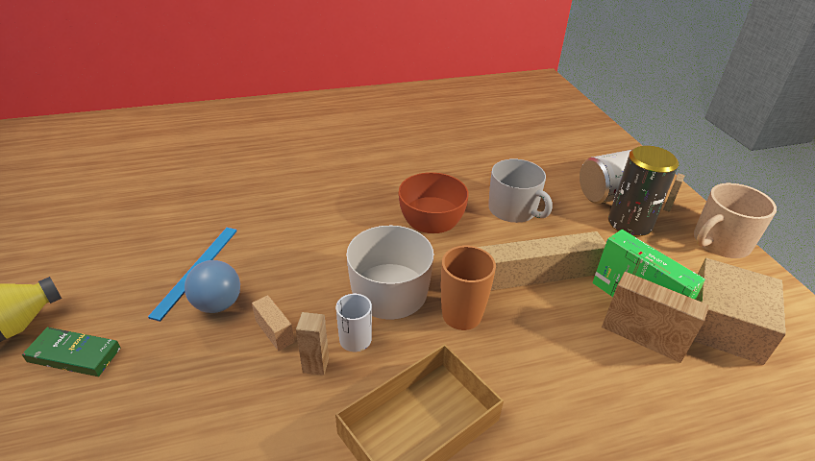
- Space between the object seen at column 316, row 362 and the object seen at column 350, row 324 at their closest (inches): 0.8
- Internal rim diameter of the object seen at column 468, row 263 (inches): 2.2
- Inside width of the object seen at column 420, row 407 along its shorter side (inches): 3.4
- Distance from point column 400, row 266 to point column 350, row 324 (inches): 6.3
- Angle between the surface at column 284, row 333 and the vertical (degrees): 1
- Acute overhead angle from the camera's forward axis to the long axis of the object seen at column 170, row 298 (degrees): 15
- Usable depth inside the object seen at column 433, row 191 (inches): 1.6
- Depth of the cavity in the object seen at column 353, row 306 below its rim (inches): 2.1
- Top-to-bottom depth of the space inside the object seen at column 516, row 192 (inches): 2.2
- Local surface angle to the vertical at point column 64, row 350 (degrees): 90
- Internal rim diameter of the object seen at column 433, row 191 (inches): 3.9
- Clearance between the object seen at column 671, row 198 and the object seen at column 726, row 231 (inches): 1.7
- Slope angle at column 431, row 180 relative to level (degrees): 84
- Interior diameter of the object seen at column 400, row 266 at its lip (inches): 4.1
